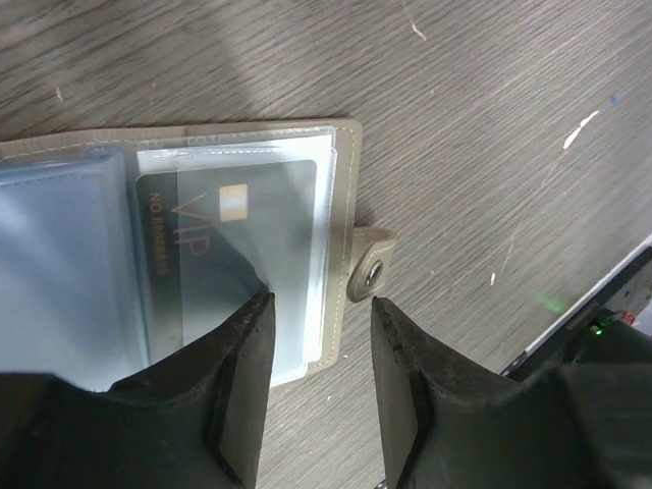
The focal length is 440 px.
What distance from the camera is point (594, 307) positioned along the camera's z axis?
33.3cm

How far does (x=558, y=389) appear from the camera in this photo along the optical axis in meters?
0.03

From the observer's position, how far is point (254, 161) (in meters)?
0.13

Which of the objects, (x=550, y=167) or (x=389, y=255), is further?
(x=550, y=167)

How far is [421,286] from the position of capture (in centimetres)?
21.0

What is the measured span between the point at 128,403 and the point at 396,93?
13.6 cm

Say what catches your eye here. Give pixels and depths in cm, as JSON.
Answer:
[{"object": "black card", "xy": [222, 239], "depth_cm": 13.5}, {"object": "grey card holder", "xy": [341, 219], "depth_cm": 15.9}]

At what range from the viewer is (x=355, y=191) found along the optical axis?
0.16 m

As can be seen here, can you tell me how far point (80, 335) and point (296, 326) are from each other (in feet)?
0.25

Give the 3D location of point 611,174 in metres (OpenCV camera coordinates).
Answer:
(0.176, -0.043, 0.268)

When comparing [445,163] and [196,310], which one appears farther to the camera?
[445,163]

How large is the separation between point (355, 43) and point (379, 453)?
0.734 feet

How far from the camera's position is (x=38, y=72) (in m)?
0.10

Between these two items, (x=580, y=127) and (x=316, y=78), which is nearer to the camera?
(x=316, y=78)

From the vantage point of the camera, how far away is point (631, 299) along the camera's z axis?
36.1 cm

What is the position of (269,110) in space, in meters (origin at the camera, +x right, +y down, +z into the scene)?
(-0.017, -0.040, 0.130)

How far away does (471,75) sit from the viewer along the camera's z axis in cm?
16.9

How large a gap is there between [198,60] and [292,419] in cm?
15.5
